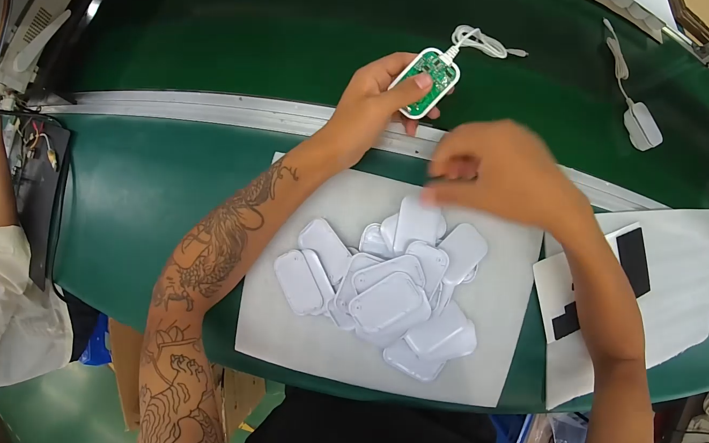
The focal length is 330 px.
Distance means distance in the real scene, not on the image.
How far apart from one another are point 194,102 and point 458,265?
15.99 inches

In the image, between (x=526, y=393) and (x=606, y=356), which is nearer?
(x=606, y=356)

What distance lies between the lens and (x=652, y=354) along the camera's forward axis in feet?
1.074

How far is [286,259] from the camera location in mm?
364

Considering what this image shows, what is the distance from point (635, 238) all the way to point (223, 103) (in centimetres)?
59.8

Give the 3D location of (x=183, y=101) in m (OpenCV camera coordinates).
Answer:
(-0.250, -0.169, 0.403)

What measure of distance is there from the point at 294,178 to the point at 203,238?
0.368 feet

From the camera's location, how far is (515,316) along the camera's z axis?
1.147ft

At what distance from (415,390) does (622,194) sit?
0.396 meters

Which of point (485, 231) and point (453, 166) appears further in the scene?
point (485, 231)

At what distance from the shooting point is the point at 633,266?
33.8cm

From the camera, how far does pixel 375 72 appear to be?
0.991ft

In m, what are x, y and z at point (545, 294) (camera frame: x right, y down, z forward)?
(0.232, 0.090, 0.348)

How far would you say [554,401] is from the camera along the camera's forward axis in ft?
1.109

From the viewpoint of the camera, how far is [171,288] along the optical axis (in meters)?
0.303

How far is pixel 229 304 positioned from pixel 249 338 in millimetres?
48

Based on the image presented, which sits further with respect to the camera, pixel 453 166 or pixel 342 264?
pixel 342 264

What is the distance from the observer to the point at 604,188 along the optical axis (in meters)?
0.355

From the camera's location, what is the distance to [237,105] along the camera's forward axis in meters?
0.392

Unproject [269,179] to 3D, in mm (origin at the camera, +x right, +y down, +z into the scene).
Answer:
(-84, -41, 315)

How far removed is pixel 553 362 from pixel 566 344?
0.098ft
